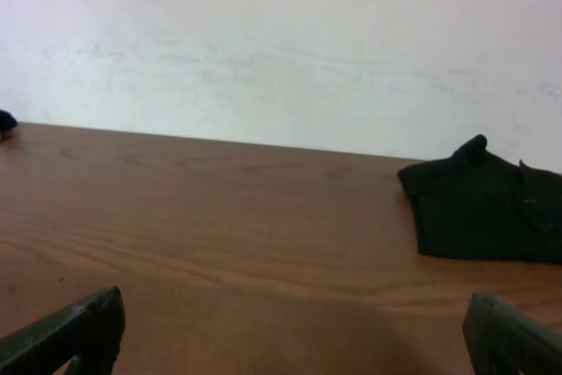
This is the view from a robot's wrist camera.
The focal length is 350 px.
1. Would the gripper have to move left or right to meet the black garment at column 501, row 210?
Pretty sure it's right.
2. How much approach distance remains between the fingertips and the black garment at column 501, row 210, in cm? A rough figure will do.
Roughly 29 centimetres.
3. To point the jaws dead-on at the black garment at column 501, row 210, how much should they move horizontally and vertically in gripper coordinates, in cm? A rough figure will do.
Move 24 centimetres to the right and 12 centimetres down.
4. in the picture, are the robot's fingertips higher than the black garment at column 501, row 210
No.
